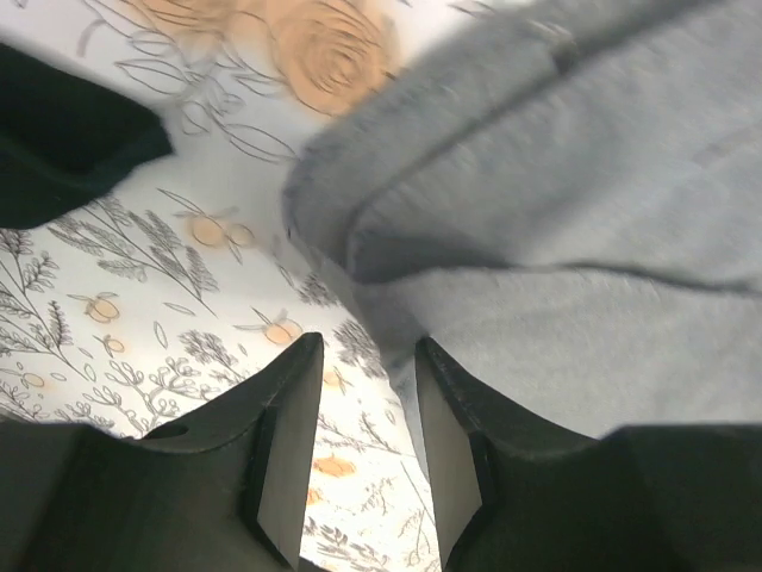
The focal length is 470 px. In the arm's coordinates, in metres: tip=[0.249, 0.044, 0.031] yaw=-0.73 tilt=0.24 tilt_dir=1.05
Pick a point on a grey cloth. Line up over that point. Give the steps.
Grey cloth: at (541, 205)
Spot straight below the gripper: (369, 319)
Error right in the picture ≈ 0.048 m
Error up in the picture ≈ 0.043 m
Picture right, in the arm's axes = (cos(yaw), sin(yaw)) = (cos(-0.73), sin(-0.73)) = (0.745, -0.667)
Picture up, in the arm's axes = (-sin(yaw), cos(yaw)) = (0.667, 0.745)
Move = error right × picture right + error up × picture up = 0.048 × (0.745, -0.667) + 0.043 × (0.667, 0.745) = (0.064, 0.000) m
Target = tip + move = (0.249, 0.044) + (0.064, 0.000) = (0.313, 0.044) m
Distance to move = √(0.064² + 0.000²) = 0.064 m
Lined up before the move (within 0.02 m)? 0.064 ≥ 0.02, so no
